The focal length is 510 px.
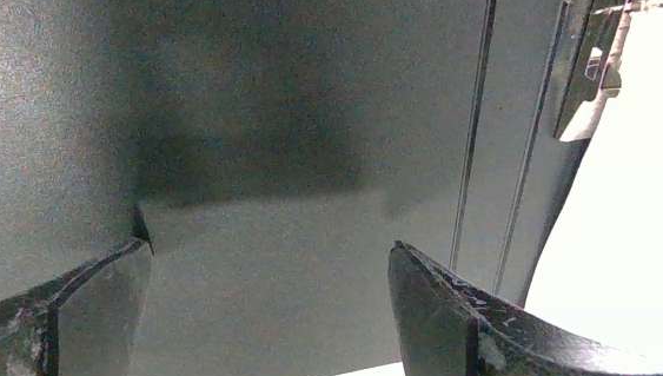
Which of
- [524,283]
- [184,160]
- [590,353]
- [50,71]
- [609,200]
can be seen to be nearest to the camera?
[590,353]

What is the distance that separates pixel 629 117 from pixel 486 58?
5.5 centimetres

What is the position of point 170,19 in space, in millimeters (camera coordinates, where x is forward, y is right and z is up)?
(108, -35, 37)

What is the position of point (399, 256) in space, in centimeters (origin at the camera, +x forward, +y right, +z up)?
(13.8, 1.8, -1.8)

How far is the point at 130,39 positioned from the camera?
0.357 feet

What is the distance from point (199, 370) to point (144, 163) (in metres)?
0.10

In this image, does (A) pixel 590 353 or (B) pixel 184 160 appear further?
(B) pixel 184 160

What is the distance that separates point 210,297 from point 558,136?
0.395 ft

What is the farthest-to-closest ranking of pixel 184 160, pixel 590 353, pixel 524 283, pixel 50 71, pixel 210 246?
1. pixel 524 283
2. pixel 210 246
3. pixel 184 160
4. pixel 50 71
5. pixel 590 353

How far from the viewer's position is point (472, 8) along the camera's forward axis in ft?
0.41

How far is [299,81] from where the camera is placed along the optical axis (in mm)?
126

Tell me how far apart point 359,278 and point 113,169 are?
0.09 m

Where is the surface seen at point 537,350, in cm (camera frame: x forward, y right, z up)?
(7.4, 2.9, -2.3)

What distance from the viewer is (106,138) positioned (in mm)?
122

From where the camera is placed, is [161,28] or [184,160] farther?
[184,160]

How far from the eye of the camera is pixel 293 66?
12.3cm

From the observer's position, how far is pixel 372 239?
0.554 feet

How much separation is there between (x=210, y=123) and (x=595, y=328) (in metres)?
0.21

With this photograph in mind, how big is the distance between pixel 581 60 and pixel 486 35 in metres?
0.03

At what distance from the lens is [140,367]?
184 mm

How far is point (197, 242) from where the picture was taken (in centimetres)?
15.1

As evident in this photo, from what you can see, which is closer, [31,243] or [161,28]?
[161,28]

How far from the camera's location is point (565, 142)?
161 millimetres
